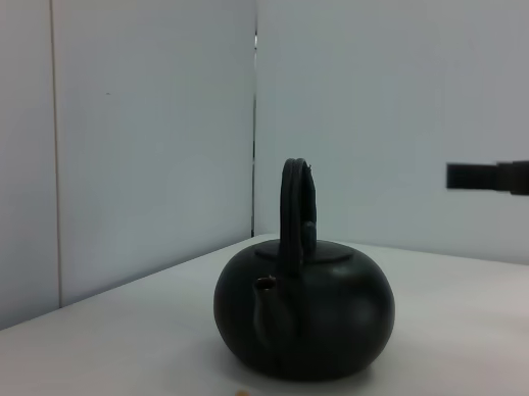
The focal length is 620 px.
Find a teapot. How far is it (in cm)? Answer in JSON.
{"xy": [304, 307], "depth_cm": 40.0}
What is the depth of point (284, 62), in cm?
90.7
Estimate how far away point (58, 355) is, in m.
0.50
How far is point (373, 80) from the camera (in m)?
0.84
